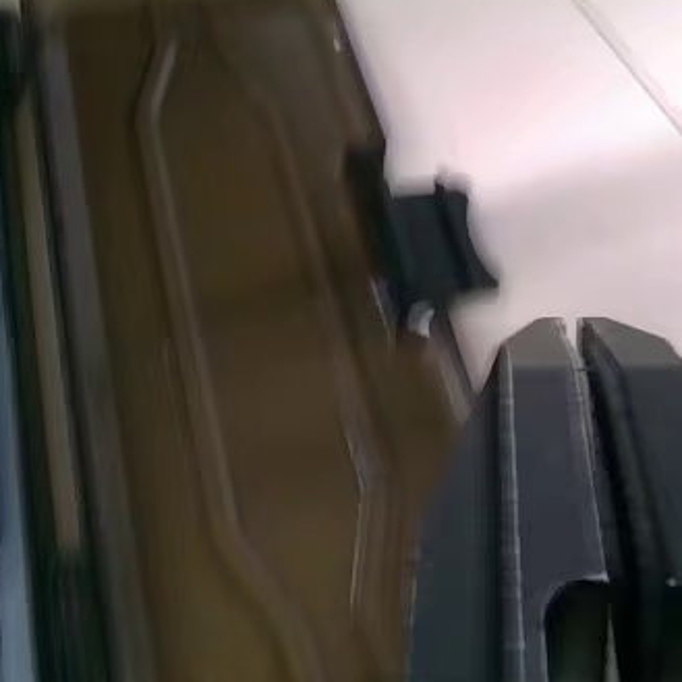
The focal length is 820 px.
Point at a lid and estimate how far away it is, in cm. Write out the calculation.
Location: (247, 417)
Endpoints: (38, 379), (451, 339)
Size in the image = √((451 − 38)² + (379 − 339)²) = 415 px
True size ≈ 8.6 cm
Depth = focal length × true size ÷ size in the image = 820 × 8.6 ÷ 415 = 17.0 cm
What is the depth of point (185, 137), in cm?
19.9
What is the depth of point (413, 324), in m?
0.184
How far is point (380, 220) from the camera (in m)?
0.194
